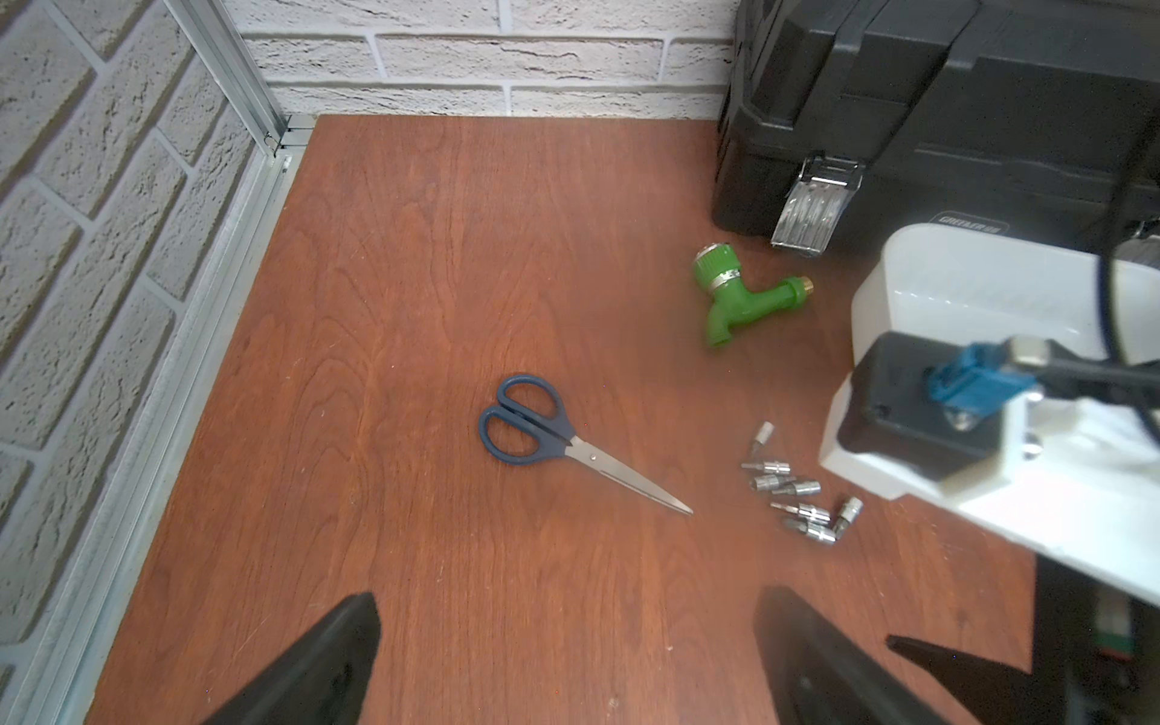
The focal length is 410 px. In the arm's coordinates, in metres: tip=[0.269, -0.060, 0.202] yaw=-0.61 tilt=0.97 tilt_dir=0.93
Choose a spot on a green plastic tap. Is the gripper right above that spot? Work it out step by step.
Green plastic tap: at (734, 293)
Spot straight below the gripper: (561, 606)
Error right in the image ≈ 0.146 m
Error up in the image ≈ 0.218 m
Image right, in the arm's axes = (cos(yaw), sin(yaw)) = (cos(-0.61), sin(-0.61)) = (0.820, -0.573)
Image up, in the arm's axes = (-sin(yaw), cos(yaw)) = (0.573, 0.820)
Move = error right × image right + error up × image up = 0.146 × (0.820, -0.573) + 0.218 × (0.573, 0.820) = (0.245, 0.095) m
New position = tip + move = (0.269, -0.060) + (0.245, 0.095) = (0.514, 0.035) m
Length of the move = √(0.245² + 0.095²) = 0.263 m
Lined up (within 0.02 m)? 0.263 ≥ 0.02, so no
